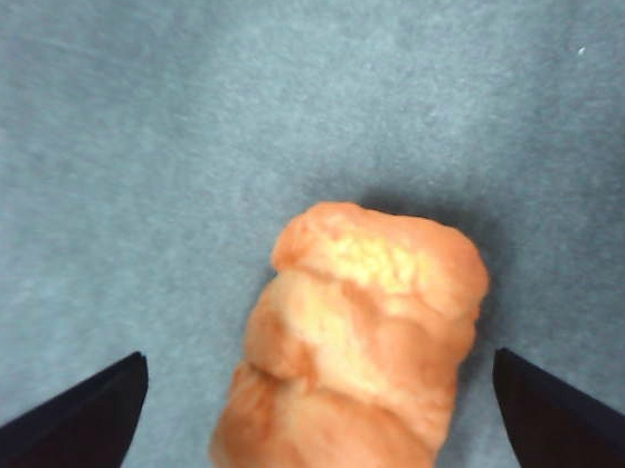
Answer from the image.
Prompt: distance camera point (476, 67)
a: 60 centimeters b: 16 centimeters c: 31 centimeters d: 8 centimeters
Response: b

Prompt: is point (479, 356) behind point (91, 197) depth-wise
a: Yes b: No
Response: b

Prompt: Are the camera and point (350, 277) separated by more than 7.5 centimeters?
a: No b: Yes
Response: b

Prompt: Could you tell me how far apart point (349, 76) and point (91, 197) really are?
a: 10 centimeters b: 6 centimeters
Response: a

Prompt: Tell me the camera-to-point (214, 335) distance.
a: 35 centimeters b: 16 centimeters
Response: b

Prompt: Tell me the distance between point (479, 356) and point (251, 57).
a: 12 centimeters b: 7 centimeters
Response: a

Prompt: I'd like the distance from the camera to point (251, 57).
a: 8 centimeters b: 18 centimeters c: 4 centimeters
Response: b

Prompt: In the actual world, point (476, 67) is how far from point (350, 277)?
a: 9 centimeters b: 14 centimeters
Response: a

